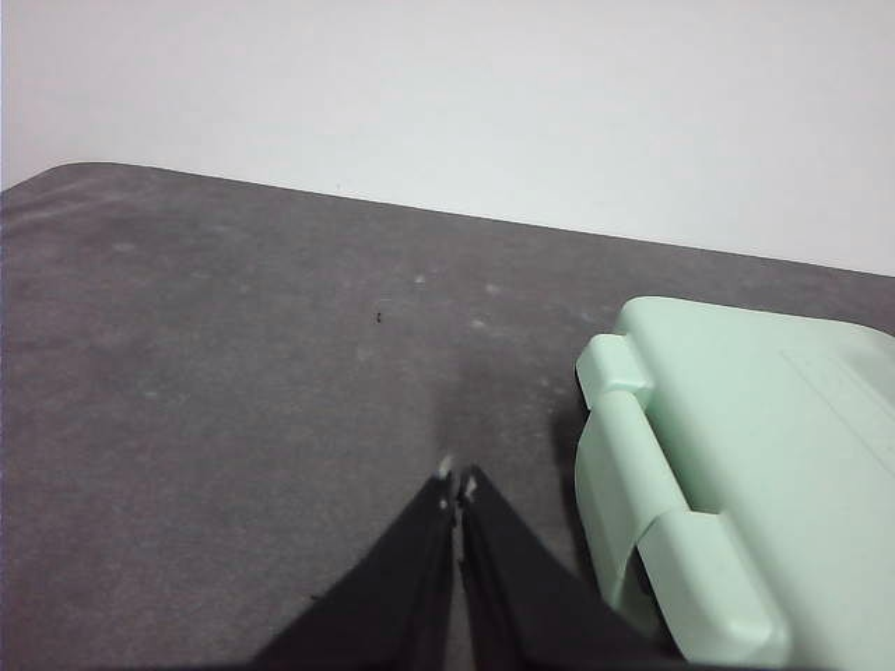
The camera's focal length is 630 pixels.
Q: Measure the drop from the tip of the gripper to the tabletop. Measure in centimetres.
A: 13.6 centimetres
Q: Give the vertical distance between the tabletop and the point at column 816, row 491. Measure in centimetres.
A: 8.8 centimetres
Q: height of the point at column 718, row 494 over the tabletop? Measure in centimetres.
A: 8.1 centimetres
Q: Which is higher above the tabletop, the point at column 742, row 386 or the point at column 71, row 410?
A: the point at column 742, row 386
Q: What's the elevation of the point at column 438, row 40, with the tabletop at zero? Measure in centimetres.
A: 17.0 centimetres
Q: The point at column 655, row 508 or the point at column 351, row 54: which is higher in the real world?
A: the point at column 351, row 54
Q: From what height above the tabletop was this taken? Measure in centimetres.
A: 22.1 centimetres
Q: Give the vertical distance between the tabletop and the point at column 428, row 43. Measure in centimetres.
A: 16.6 centimetres
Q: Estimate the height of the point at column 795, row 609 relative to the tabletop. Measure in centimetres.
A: 8.4 centimetres
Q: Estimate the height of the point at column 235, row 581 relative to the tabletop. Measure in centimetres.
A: 0.0 centimetres
